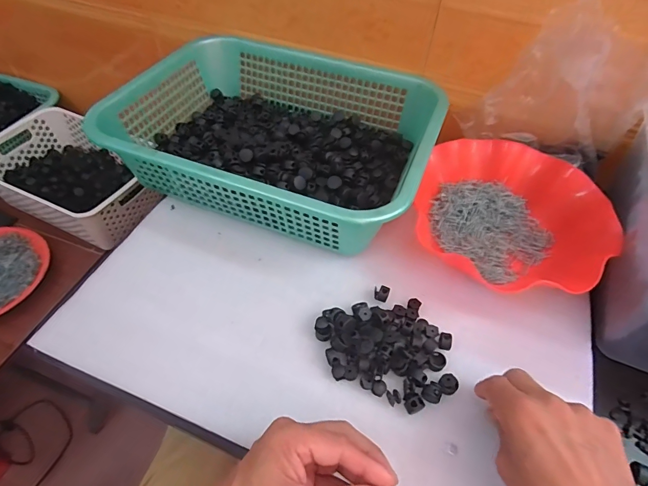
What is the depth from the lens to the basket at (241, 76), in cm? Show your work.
Edge pixels: (100, 99), (413, 203)
Real size across the view ≈ 42.8 cm
Apparent size = √((413 − 100)² + (203 − 99)²) = 330 px
Focal length ≈ 390 px
Depth = focal length × real size / apparent size = 390 × 42.8 / 330 = 50.6 cm
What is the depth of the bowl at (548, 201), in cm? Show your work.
Edge pixels: (415, 226), (621, 226)
Real size across the view ≈ 24.5 cm
Apparent size = 621 − 415 = 206 px
Depth = focal length × real size / apparent size = 390 × 24.5 / 206 = 46.4 cm
